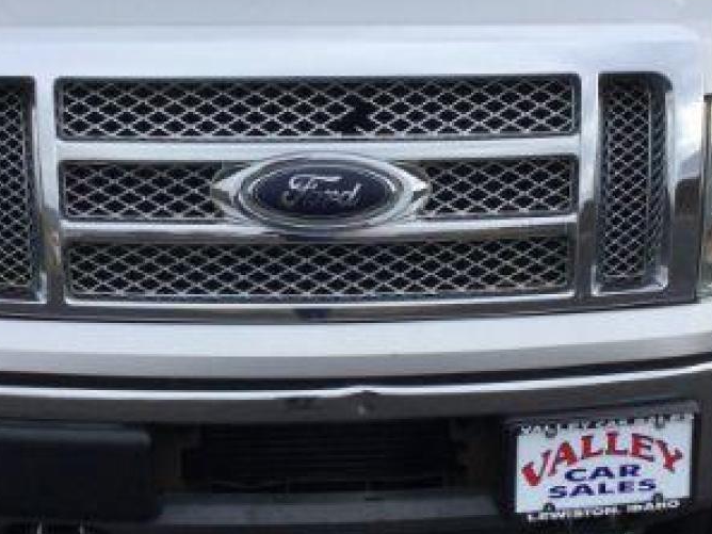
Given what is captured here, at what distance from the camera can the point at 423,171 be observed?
212 cm

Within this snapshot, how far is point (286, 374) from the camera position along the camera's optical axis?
2.09m

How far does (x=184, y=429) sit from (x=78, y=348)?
210mm

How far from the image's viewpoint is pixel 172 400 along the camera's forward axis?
6.80 ft

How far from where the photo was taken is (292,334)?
2.11m

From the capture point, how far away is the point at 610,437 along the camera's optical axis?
217 cm

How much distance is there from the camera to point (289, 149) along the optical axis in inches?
81.7

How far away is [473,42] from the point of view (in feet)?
6.86

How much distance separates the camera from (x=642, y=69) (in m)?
2.14

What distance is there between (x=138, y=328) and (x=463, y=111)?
0.62 metres

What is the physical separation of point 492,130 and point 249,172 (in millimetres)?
389

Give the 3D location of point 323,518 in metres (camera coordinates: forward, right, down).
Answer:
(2.15, -0.05, 0.40)

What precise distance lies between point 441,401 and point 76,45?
796 mm

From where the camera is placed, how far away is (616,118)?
2175 mm

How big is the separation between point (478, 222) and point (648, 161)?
304mm

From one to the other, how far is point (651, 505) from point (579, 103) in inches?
26.6

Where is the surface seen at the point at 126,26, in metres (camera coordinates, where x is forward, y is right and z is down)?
(2.11, -0.37, -0.38)

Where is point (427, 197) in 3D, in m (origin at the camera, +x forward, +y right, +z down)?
(2.13, 0.11, -0.11)
